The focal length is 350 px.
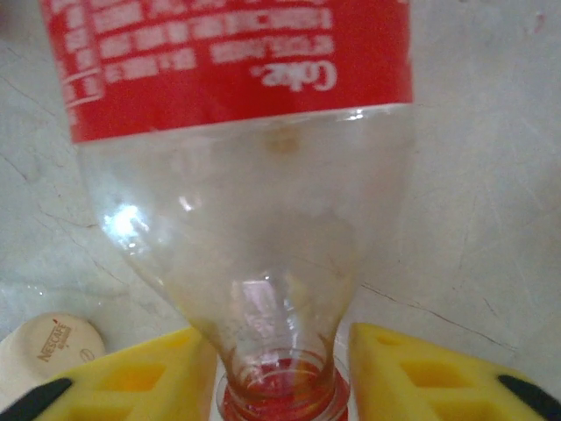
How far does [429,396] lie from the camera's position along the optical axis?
0.188ft

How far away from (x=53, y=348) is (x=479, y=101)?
14.8 cm

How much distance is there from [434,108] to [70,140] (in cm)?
11.2

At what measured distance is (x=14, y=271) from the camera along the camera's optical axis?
0.438 ft

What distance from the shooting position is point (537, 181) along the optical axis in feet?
0.294

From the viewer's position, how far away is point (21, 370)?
4.28 inches

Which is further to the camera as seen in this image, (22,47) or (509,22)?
(22,47)

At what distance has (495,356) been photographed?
0.343 ft

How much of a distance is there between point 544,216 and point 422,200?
0.032 metres

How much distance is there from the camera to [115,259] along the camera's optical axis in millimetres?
122

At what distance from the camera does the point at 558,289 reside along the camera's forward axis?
0.096 meters

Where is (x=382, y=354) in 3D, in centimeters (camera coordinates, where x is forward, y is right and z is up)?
(7.1, 2.2, -3.0)

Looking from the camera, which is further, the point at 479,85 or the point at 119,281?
the point at 119,281

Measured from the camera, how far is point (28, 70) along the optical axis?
0.359 ft

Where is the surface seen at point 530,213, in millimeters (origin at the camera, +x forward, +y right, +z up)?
(92, 69, 0)

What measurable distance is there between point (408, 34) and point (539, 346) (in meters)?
0.097

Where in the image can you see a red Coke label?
(232, 74)

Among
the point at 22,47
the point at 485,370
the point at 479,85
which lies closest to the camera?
the point at 485,370
